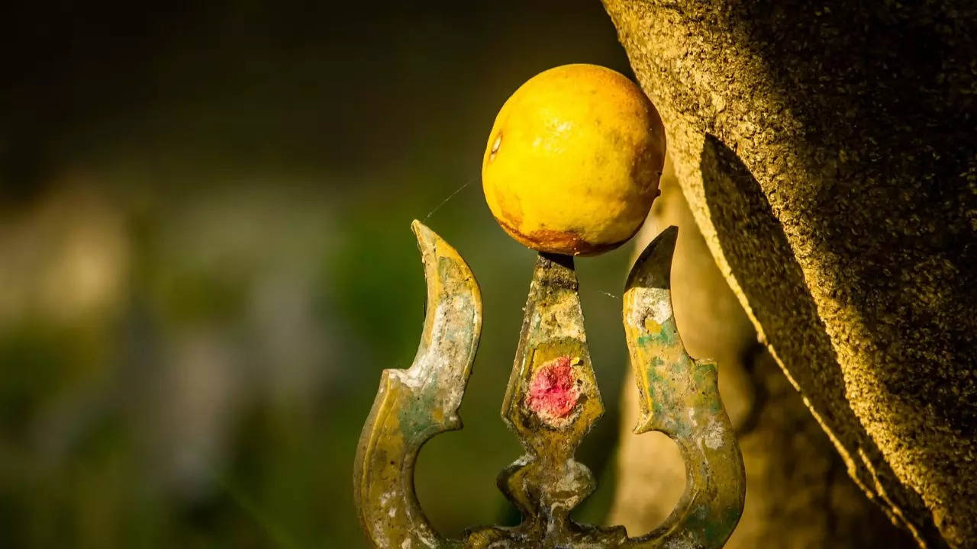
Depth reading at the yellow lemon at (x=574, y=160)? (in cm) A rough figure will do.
25 cm
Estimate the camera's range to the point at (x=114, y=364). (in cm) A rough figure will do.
32 cm
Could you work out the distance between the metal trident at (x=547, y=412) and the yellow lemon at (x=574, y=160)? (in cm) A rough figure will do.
6 cm
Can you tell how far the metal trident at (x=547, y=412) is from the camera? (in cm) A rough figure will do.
27 cm
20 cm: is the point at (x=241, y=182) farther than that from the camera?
Yes
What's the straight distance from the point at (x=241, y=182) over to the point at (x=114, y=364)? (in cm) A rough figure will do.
7 cm
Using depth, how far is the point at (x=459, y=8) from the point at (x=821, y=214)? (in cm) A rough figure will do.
13 cm
